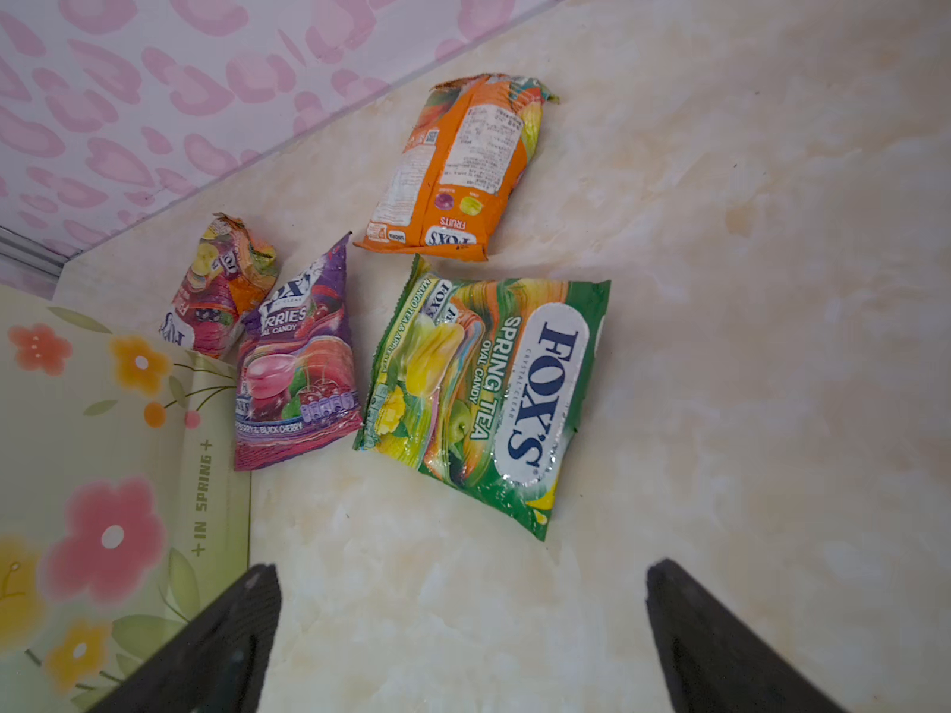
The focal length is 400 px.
Input: how far left or right do the fingers have to go to be in line with the crumpled red-and-orange packet near column 220, row 289
Output: left 0.217 metres
Input: How far does the TCP still need to travel forward to reach the level of the crumpled red-and-orange packet near column 220, row 289?
Output: about 0.283 metres
